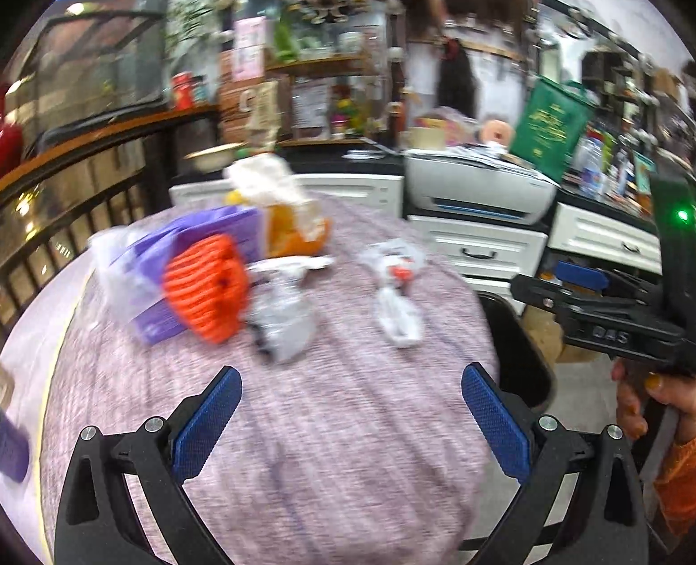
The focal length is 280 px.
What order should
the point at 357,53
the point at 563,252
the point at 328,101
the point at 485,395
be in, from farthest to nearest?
the point at 328,101 → the point at 563,252 → the point at 357,53 → the point at 485,395

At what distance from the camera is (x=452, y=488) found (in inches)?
4.71

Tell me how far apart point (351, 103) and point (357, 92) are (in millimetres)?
58

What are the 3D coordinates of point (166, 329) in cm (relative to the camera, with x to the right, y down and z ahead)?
(-17.2, 4.3, 21.7)

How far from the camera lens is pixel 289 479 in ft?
0.425

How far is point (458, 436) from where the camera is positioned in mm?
148

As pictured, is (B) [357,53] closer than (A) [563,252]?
Yes

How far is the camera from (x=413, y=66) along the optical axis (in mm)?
762

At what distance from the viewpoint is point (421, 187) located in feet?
2.138

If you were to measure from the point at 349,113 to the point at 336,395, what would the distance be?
3.077 ft

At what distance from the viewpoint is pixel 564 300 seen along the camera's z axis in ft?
0.419

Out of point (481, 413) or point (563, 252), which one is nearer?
point (481, 413)

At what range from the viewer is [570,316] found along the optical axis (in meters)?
0.116

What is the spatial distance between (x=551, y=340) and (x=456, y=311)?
0.898 meters

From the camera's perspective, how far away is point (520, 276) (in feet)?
0.533

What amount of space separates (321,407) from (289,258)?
0.151 m

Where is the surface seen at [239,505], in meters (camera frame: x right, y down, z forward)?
(-0.064, 0.129, 0.112)

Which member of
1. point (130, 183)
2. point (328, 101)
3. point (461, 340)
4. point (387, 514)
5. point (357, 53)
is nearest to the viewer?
point (387, 514)

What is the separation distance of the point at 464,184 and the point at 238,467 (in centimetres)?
68.8

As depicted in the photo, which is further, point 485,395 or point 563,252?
point 563,252

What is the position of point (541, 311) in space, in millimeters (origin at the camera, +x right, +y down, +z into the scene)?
(770, 110, 900)

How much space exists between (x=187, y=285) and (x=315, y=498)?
0.171m

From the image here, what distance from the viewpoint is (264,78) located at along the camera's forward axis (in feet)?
2.232
